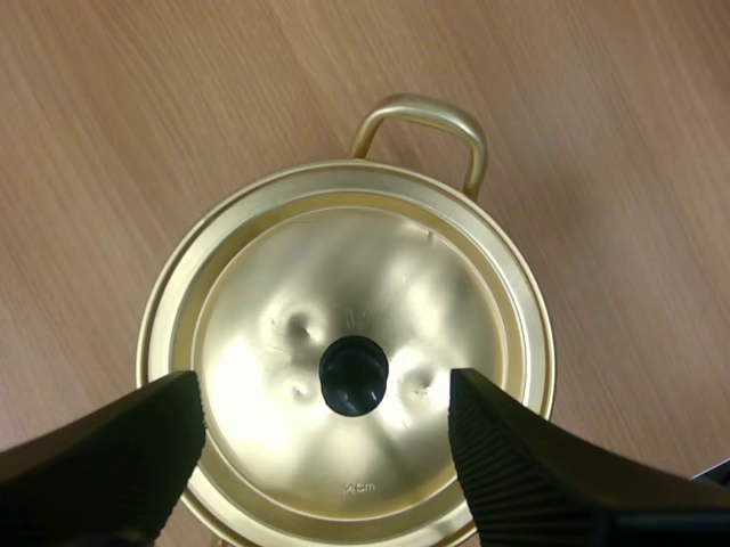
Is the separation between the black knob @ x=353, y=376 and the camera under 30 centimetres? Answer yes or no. Yes.
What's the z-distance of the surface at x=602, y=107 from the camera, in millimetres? 256
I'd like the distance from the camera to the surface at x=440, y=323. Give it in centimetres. 18.3
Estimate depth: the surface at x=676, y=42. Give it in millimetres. 257
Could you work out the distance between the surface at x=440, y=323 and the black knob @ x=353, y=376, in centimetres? 4.3
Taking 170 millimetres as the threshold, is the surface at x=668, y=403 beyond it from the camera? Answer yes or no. Yes.
